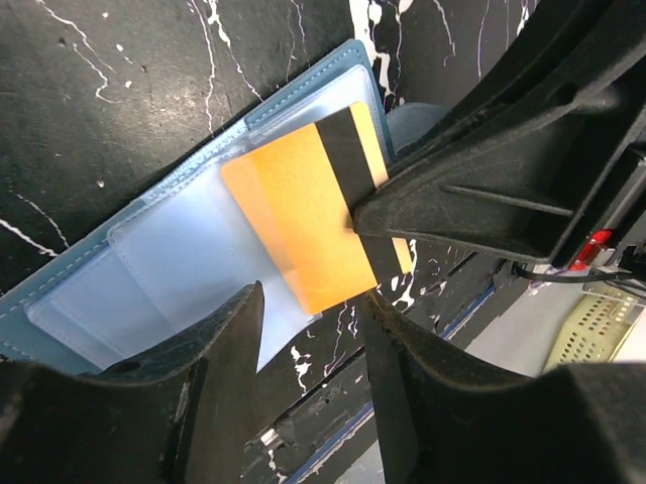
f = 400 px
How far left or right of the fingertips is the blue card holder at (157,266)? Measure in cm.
left 5.3 cm
